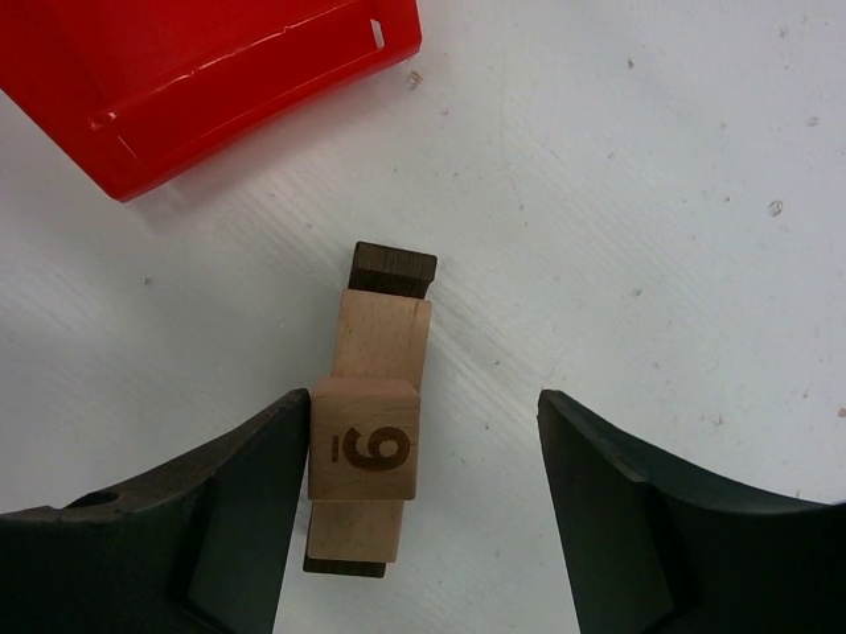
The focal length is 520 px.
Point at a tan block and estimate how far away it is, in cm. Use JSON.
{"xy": [365, 419], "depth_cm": 13.5}
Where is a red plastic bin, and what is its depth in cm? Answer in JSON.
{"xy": [134, 73], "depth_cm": 17.8}
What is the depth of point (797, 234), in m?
0.247
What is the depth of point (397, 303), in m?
0.175
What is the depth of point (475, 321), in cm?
22.2
